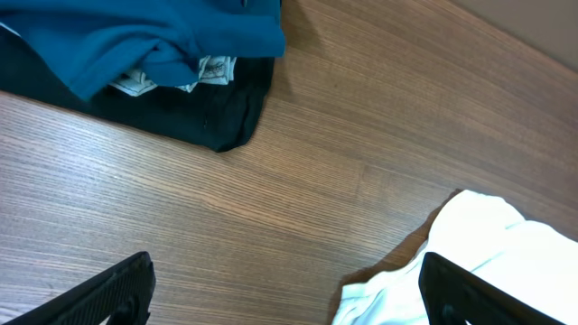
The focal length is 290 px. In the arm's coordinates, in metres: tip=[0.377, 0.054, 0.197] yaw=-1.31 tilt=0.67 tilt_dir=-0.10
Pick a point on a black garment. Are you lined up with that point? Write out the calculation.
Black garment: pixel (208, 117)
Where the gripper would land if lowered straight down: (230, 228)
Error right in the picture ≈ -0.027 m
Error up in the picture ≈ 0.103 m
Picture right, in the arm's axes = (cos(yaw), sin(yaw)) = (cos(-1.31), sin(-1.31)) = (0.258, -0.966)
Picture up, in the arm's axes = (-sin(yaw), cos(yaw)) = (0.966, 0.258)
Move = error right × picture right + error up × picture up = -0.027 × (0.258, -0.966) + 0.103 × (0.966, 0.258) = (0.093, 0.053) m
Target = tip + move = (0.377, 0.054) + (0.093, 0.053) = (0.470, 0.107) m
Distance to move = √(0.093² + 0.053²) = 0.107 m
Lined up (within 0.02 m)? 0.107 ≥ 0.02, so no
